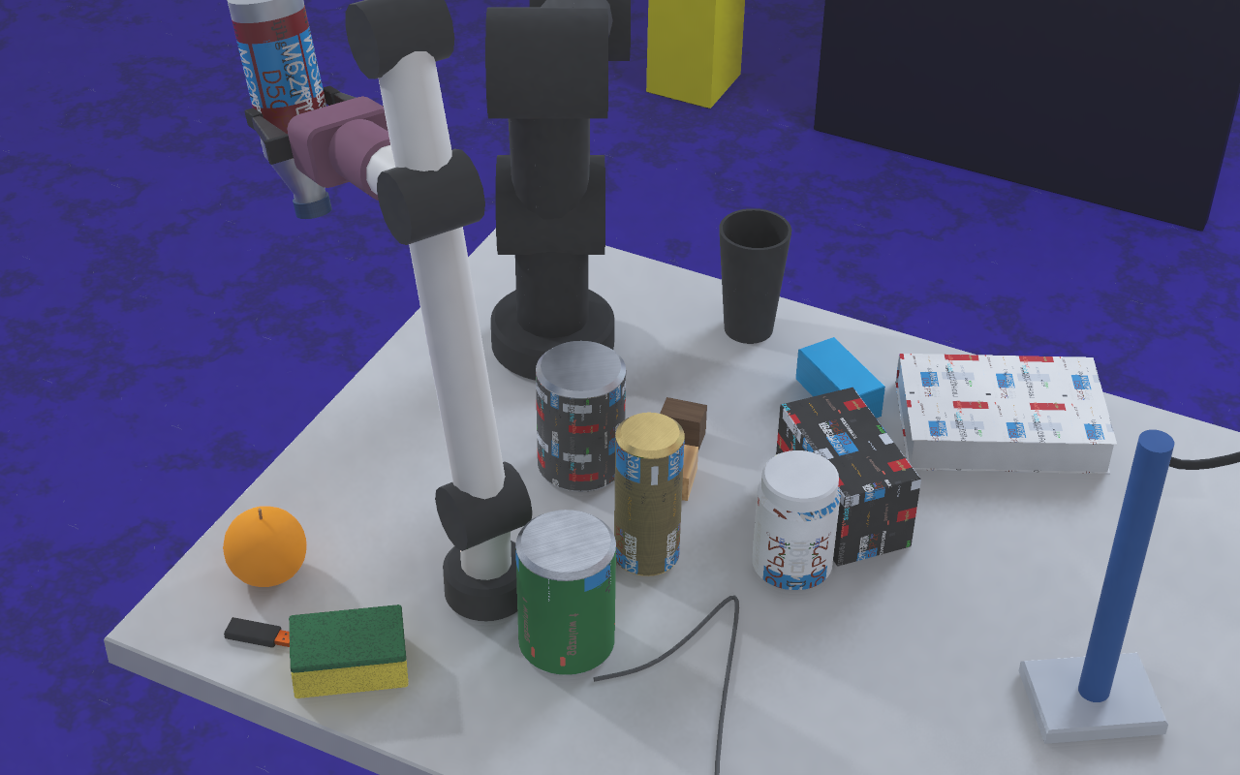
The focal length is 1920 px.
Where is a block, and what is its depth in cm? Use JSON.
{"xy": [688, 418], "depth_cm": 164.4}
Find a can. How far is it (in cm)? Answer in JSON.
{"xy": [648, 493], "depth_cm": 147.9}
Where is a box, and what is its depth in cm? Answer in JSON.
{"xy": [837, 373], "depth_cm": 168.8}
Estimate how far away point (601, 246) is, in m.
1.653
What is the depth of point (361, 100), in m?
1.450
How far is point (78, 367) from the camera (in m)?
2.910
